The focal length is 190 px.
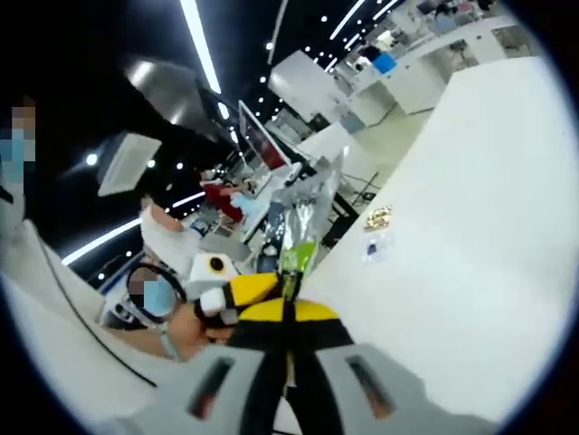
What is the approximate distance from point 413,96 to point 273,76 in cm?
328.0

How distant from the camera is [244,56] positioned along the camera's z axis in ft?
8.39

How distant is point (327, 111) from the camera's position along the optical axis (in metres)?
3.86

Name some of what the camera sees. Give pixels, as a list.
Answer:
- white table (460, 245)

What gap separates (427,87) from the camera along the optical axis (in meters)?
1.47

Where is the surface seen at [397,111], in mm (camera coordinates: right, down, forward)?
(1931, -1891, 2655)

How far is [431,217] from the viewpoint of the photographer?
267 millimetres

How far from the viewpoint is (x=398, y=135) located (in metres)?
2.10

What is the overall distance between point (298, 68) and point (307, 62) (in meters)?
0.27

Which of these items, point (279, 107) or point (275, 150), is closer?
point (275, 150)

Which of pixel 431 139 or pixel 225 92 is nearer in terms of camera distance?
pixel 431 139

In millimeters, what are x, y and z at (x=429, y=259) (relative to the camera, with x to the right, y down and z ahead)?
(209, 67, 226)

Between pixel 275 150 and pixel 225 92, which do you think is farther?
pixel 225 92

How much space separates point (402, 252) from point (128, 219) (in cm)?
468.2

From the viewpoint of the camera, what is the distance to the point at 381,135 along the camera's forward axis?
100.68 inches

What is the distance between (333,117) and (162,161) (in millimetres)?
3883

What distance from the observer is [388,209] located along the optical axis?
38.1 cm

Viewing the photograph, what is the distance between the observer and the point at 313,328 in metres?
0.08
